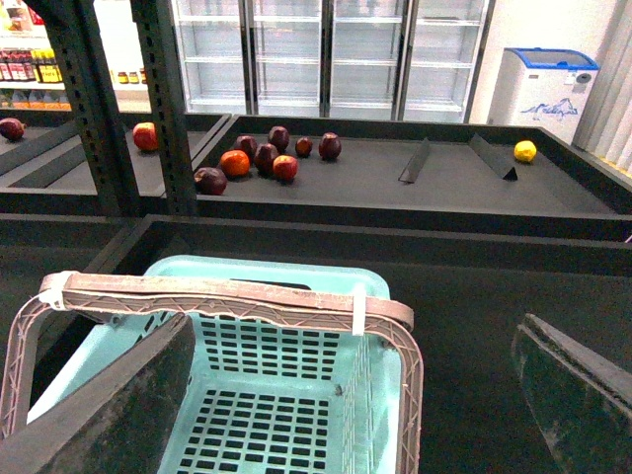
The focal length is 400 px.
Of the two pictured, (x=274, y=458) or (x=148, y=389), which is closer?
(x=148, y=389)

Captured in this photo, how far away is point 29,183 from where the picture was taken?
1.149m

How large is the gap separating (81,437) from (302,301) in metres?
0.207

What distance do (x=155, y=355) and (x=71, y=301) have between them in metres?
0.254

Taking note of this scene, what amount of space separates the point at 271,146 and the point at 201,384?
86.3cm

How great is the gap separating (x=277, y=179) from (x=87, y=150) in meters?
0.550

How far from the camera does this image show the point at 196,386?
21.49 inches

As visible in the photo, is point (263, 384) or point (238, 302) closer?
point (238, 302)

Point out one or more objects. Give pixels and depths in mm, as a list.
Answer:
- basket [268, 396]: 537 mm

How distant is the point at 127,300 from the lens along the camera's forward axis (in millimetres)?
279

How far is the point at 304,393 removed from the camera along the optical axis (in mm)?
541

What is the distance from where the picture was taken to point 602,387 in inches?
2.87

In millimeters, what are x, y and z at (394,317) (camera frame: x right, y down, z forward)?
(53, 51, 266)

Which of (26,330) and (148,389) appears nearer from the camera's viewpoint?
(148,389)

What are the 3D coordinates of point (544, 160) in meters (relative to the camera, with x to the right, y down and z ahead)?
(0.822, -0.292, 1.404)

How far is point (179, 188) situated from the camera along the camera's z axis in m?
0.811

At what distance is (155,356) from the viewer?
0.263ft

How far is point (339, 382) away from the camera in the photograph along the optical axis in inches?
21.70
